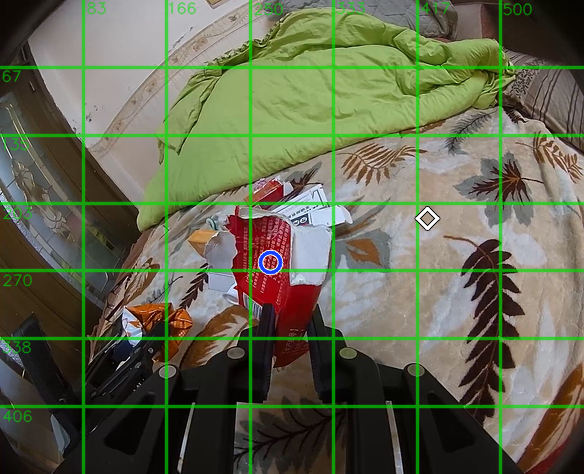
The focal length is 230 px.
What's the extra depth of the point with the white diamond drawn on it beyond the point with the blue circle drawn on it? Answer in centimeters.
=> 8
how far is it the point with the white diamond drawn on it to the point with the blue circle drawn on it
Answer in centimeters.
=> 19
